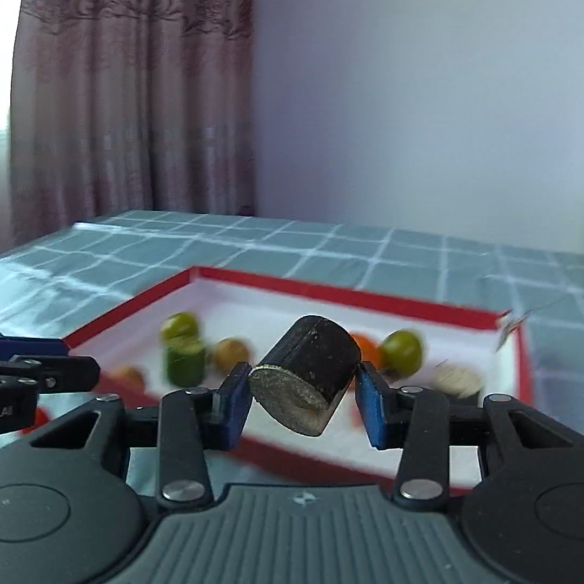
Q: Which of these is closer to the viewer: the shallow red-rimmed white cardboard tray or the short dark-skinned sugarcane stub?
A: short dark-skinned sugarcane stub
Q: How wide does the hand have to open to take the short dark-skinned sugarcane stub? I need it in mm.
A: 28
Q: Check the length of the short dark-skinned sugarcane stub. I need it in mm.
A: 40
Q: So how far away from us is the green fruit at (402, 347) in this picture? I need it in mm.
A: 283
